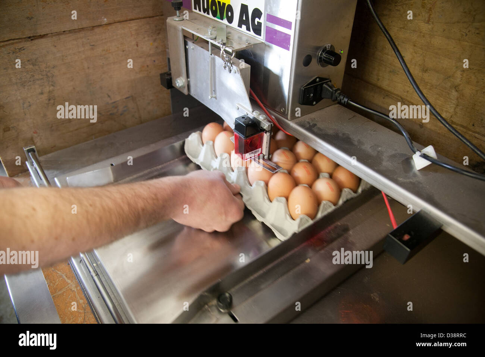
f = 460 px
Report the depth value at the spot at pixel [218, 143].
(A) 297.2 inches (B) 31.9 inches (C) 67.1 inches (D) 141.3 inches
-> (B)
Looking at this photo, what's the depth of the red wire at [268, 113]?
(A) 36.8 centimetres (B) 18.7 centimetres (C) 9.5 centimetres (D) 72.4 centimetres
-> (D)
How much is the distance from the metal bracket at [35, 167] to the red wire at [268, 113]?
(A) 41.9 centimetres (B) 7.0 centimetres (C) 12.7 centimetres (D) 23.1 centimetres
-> (A)
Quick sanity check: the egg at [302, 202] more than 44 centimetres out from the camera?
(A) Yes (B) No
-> (A)
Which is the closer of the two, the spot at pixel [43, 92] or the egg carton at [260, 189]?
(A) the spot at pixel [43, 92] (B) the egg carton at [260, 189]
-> (B)
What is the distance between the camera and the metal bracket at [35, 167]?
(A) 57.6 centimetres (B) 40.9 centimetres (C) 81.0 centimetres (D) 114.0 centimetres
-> (C)
